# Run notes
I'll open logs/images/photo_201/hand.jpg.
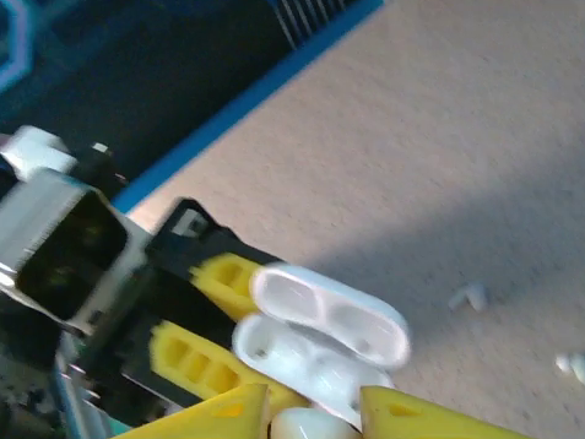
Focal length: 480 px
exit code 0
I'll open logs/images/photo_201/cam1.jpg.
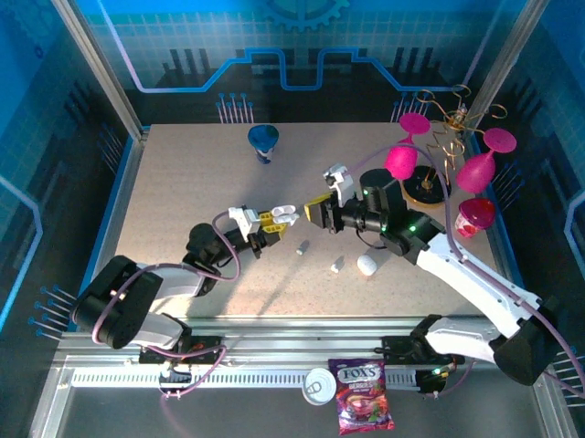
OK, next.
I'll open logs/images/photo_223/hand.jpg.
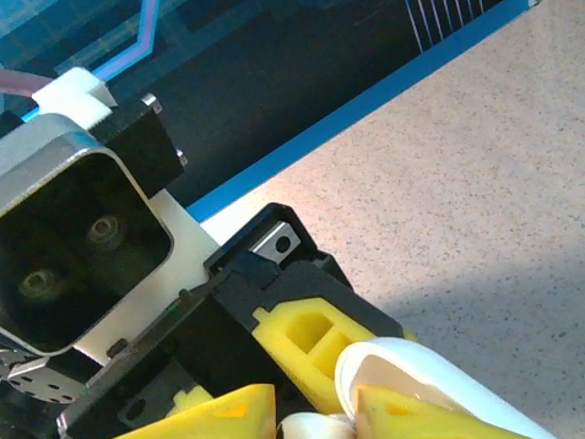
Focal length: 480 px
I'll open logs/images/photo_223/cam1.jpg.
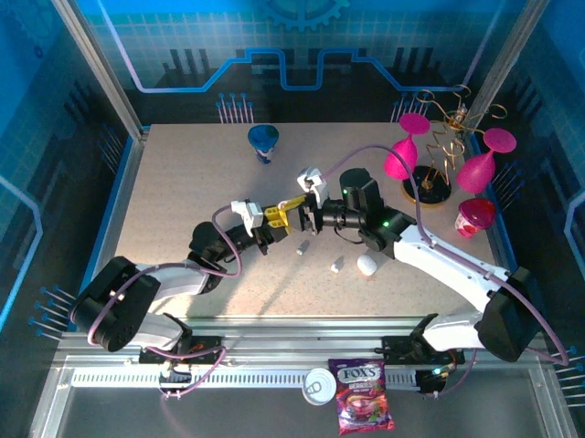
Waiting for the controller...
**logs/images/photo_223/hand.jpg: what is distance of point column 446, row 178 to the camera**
about 19.8 in

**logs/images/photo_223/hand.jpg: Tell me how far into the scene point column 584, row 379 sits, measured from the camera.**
about 12.4 in

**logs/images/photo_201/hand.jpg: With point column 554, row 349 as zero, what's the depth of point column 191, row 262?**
about -5.3 in

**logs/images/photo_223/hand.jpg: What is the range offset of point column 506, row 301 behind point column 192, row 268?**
about 8.8 in

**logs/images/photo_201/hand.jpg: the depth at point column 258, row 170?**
about 24.1 in

